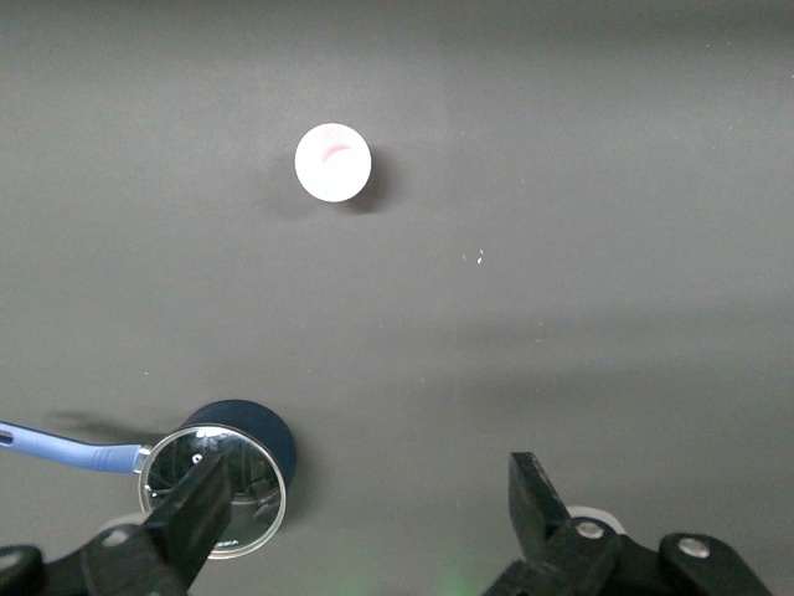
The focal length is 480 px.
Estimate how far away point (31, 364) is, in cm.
61.5
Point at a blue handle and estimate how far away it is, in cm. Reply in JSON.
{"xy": [62, 445], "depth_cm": 55.6}
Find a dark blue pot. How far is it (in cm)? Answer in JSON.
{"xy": [254, 422], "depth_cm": 59.7}
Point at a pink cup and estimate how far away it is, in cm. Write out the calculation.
Position in the image: (333, 162)
Edges: (333, 123), (333, 201)
Apparent span = 201 - 123 = 78 px
True span ≈ 7.7 cm
Depth = focal length × true span / apparent span = 480 × 7.7 / 78 = 47.4 cm
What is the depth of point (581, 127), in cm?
54.5
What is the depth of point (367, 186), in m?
0.564
